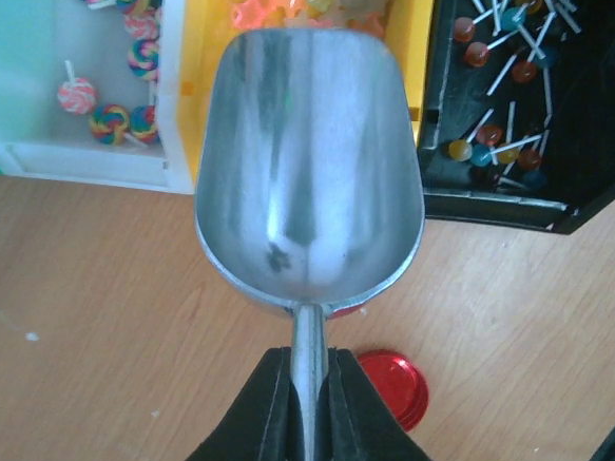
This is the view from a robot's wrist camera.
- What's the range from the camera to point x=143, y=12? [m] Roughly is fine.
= 0.26
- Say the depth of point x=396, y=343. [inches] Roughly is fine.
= 12
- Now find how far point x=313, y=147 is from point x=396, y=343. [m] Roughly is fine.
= 0.22
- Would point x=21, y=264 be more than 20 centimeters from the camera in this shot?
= Yes.
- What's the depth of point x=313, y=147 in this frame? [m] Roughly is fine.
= 0.12
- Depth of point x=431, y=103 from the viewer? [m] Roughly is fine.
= 0.20
